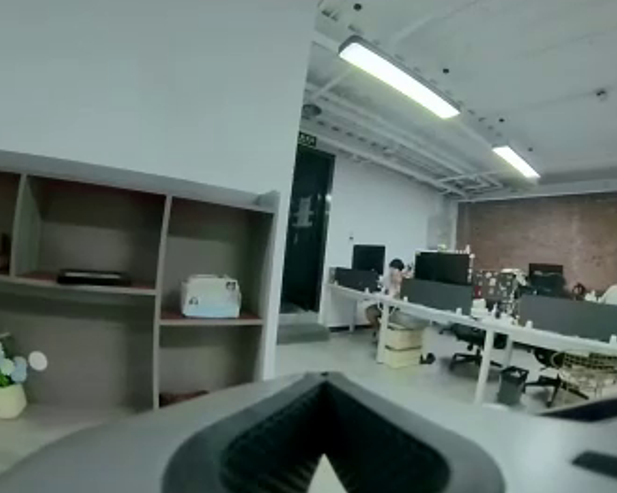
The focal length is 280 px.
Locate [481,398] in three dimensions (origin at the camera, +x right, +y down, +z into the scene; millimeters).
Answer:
(1303, 1169, 1770)

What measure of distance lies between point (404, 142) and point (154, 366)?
11.101 ft

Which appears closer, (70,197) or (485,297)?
(70,197)

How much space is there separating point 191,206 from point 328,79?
7.154 ft

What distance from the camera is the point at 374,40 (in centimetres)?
175.9

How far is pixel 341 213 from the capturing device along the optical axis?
3630mm

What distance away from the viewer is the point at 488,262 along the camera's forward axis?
4.10 m

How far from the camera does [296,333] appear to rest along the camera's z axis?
3.12 m

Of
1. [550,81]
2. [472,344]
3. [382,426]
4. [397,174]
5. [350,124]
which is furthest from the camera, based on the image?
[397,174]

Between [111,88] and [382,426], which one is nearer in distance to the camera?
[382,426]

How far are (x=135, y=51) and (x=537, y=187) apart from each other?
4913 mm

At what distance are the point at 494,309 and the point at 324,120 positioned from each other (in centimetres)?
262.7

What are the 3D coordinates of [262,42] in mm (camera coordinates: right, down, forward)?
(-141, -613, 723)

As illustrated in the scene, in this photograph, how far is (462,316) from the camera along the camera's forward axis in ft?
6.45

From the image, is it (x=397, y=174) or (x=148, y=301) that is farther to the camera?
(x=397, y=174)

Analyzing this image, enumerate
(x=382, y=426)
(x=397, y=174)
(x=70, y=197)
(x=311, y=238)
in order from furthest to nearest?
(x=397, y=174), (x=311, y=238), (x=70, y=197), (x=382, y=426)

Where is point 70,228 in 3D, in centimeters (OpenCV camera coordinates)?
(-53.4, -3.8, 52.3)

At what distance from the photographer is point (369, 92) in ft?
7.94

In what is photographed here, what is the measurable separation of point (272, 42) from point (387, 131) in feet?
8.39

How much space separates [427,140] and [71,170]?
11.612 feet

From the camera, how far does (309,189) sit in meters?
3.75

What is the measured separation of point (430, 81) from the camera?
2.12 metres

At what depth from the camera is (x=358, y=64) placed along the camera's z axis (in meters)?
1.53
